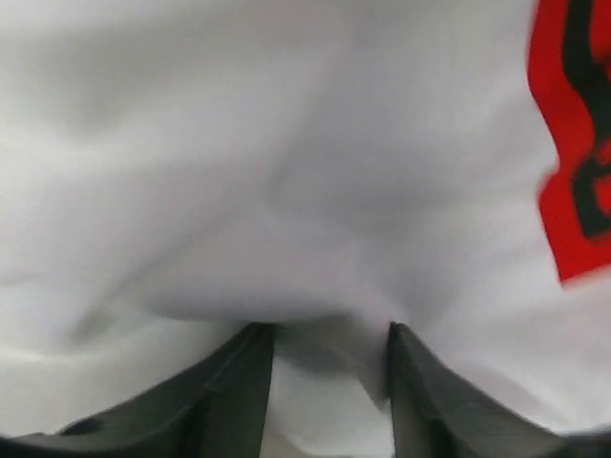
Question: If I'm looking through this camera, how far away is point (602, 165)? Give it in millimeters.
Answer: 140 millimeters

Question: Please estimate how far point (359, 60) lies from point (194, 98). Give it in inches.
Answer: 1.5 inches

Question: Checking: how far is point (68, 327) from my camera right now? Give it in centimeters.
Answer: 13.2 centimeters

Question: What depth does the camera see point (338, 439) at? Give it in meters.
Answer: 0.159 meters

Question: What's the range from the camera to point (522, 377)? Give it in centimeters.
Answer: 16.4 centimeters

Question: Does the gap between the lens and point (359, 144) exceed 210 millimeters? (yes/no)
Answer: no

